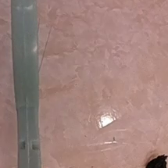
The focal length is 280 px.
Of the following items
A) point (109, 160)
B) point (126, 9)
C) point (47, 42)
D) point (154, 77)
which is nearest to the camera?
point (109, 160)

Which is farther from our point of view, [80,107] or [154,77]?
[154,77]

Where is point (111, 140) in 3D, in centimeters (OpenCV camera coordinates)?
(3.4, 6.8, 32.9)

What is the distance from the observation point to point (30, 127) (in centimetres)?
10.0

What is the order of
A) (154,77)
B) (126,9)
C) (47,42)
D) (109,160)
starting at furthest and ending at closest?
(126,9)
(154,77)
(47,42)
(109,160)

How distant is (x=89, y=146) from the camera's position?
0.315m

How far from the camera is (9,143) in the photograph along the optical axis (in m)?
0.282

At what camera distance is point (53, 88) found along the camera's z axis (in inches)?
12.92

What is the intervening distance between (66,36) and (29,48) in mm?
276

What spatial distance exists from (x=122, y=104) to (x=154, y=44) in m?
0.129

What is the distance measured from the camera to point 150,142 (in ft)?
1.144

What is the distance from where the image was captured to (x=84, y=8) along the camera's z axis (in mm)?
405

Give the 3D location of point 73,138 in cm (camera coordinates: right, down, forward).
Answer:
(-1.0, 6.2, 31.2)

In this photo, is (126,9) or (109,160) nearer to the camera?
(109,160)

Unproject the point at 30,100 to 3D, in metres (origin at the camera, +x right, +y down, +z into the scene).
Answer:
(-0.021, 0.006, 0.105)

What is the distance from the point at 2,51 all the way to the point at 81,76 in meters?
0.104

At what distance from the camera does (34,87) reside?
10.4 centimetres

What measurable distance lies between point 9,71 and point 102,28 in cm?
15.8

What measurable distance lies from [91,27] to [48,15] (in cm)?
6.6

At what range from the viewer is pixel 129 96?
36.6cm

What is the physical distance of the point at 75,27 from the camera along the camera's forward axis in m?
0.382
